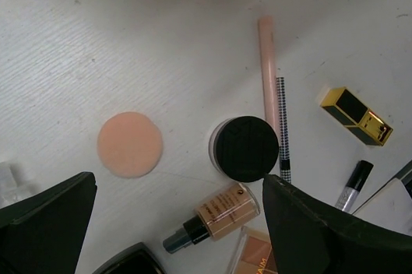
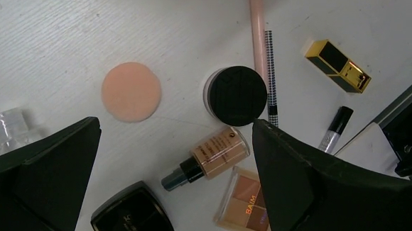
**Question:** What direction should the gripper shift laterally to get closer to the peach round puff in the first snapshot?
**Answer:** left

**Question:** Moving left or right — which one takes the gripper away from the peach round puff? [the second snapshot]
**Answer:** right

